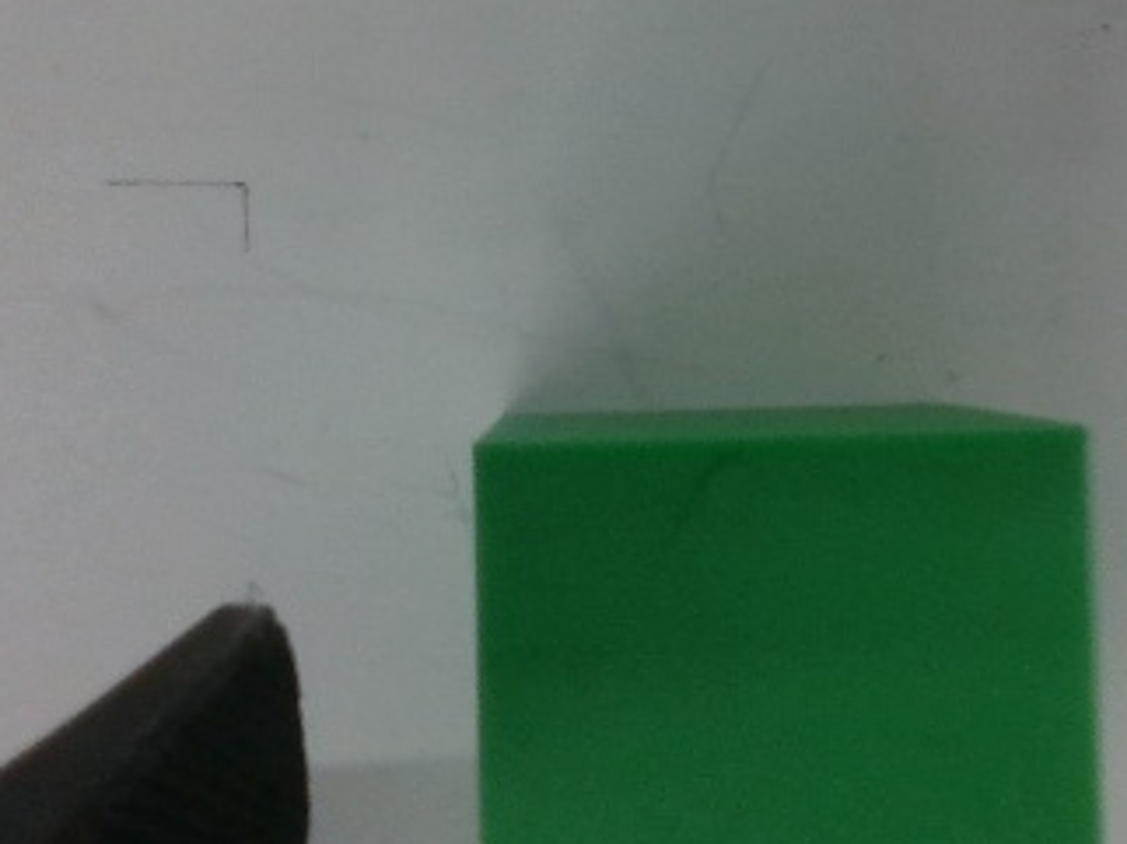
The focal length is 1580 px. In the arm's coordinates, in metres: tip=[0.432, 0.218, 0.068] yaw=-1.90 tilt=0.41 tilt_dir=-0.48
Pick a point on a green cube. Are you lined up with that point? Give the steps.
Green cube: pixel (792, 670)
Spot straight below the gripper: (764, 705)
Gap right in the image ≈ 0.003 m
Gap up in the image ≈ 0.003 m
Image right, in the arm's axes = (cos(yaw), sin(yaw)) = (cos(-1.90), sin(-1.90)) = (-0.323, -0.946)
Image up, in the arm's axes = (-sin(yaw), cos(yaw)) = (0.946, -0.323)
Move = gap right × image right + gap up × image up = 0.003 × (-0.323, -0.946) + 0.003 × (0.946, -0.323) = (0.002, -0.004) m
Goal = tip + move = (0.432, 0.218) + (0.002, -0.004) = (0.434, 0.214) m
Length of the move = √(0.002² + (-0.004)²) = 0.004 m
Lined up (within 0.02 m)? 0.004 < 0.02, so yes
